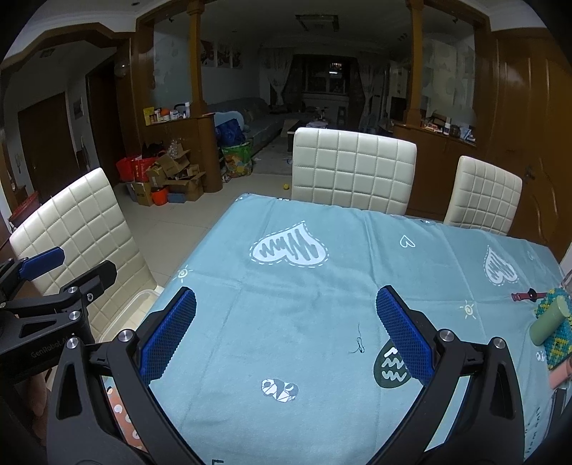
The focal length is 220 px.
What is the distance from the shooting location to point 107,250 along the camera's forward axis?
522mm

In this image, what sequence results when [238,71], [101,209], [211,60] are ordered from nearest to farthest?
[101,209]
[211,60]
[238,71]

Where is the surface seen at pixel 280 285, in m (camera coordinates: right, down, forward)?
(-0.010, 0.104, 0.401)

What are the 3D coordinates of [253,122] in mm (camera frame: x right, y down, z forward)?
(-640, -2149, 4012)

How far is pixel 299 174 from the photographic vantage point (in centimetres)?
69.3

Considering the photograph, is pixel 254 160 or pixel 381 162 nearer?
pixel 381 162

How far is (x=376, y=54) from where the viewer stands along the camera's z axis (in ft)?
12.513

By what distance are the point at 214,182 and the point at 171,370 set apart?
7.549 ft

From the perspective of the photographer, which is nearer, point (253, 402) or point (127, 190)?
point (253, 402)

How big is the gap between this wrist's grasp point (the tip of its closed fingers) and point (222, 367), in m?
0.237

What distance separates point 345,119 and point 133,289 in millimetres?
6078

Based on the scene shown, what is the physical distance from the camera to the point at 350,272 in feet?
1.391

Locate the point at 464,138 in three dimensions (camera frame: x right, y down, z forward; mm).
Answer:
(1698, -859, 1433)

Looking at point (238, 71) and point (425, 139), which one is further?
point (238, 71)

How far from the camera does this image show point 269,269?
0.434 metres

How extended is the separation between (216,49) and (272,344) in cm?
449.7

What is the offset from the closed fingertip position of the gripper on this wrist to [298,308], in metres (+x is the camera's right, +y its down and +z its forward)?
(0.021, 0.098, 0.230)

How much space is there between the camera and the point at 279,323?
33.7cm

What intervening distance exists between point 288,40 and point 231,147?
13.622ft

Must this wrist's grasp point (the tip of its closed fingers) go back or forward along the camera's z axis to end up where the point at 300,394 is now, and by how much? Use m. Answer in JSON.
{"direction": "forward", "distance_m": 0.110}

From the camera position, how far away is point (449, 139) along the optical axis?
4.748 ft

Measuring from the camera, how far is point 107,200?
49.8 cm

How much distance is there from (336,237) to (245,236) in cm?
21.6

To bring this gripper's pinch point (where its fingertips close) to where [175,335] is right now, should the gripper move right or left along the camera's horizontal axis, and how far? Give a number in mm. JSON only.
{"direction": "left", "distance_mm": 52}

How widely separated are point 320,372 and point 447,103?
2427 millimetres

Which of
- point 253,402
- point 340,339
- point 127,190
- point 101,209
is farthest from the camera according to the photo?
point 127,190

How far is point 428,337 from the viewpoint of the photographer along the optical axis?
0.065 m
